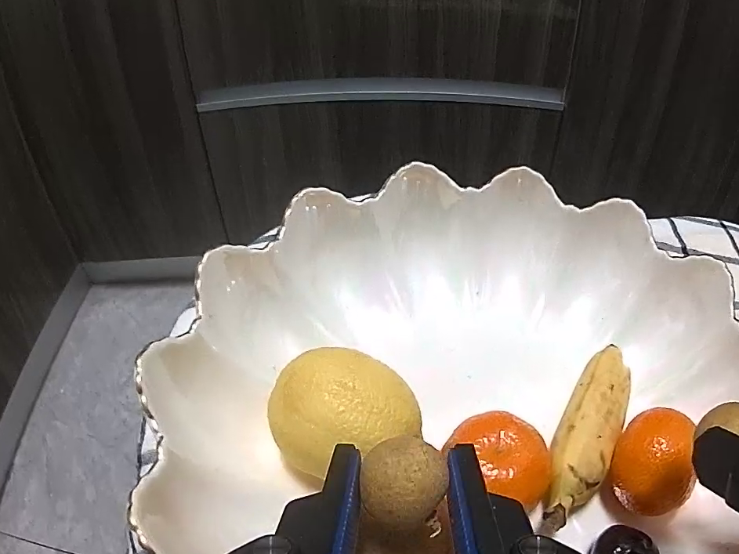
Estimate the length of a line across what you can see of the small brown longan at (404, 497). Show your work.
Actual size ≈ 2.5 cm
Edges: (404, 435), (404, 534)
Size in pixels = 534 − 435 = 99 px
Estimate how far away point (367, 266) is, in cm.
26.3
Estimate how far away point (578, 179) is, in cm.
79.3
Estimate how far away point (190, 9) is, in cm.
54.5
